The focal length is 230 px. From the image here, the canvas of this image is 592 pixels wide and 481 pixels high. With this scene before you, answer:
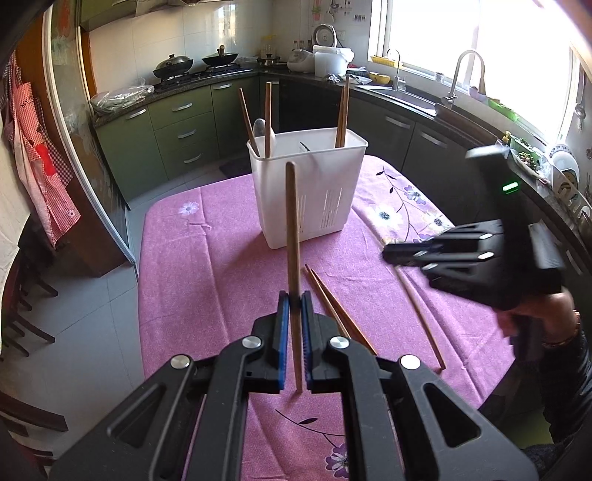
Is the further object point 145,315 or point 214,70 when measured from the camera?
point 214,70

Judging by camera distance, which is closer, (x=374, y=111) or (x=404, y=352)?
(x=404, y=352)

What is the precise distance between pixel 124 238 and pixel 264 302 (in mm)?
1314

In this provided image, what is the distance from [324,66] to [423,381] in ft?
4.884

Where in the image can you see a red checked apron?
[33,155]

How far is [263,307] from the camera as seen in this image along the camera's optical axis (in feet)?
0.933

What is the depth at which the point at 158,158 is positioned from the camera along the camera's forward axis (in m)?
1.394

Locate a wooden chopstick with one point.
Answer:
(292, 222)

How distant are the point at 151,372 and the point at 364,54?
191.9 cm

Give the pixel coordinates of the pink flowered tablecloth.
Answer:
[222,266]

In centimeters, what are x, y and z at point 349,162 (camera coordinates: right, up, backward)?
(6.9, 9.9, -26.3)

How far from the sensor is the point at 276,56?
158.4 centimetres

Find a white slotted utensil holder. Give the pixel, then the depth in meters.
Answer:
(309,185), 0.271 meters

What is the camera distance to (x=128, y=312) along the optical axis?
948 mm

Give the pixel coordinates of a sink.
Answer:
[407, 96]

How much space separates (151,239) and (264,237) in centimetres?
21.0

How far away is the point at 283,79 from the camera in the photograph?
1227 mm

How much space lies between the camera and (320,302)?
289mm

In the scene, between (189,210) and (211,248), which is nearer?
(211,248)

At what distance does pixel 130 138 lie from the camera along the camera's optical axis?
1134 mm

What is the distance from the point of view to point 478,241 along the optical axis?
158mm

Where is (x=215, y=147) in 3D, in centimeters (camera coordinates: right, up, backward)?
(-62.6, 76.3, -164.1)
